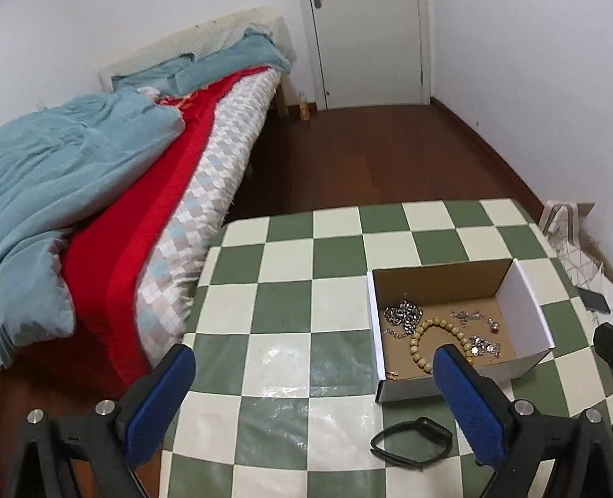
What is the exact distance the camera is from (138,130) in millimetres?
647

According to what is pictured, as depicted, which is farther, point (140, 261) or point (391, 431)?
point (140, 261)

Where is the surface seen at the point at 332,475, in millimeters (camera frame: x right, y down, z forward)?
(24, 216, 215)

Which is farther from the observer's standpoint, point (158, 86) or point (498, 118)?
point (158, 86)

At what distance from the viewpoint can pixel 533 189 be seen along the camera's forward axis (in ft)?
3.308

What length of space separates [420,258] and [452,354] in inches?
12.44

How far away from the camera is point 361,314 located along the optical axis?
1.122 ft

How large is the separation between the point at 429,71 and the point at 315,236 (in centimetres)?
221.2

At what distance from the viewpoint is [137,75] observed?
5.644ft

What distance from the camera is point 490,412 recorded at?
61mm

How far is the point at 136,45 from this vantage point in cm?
160.1

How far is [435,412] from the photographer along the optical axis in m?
0.242

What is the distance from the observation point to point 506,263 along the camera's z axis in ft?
0.921

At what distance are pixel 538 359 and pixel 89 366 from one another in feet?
2.410

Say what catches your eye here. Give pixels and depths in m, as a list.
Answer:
- black wristband (412, 444): 0.223 m
- bed (122, 234): 0.459 m

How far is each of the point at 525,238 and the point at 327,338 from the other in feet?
1.197

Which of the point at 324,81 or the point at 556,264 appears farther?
the point at 324,81

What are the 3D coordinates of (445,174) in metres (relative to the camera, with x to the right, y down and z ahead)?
(0.699, -0.386, 1.317)
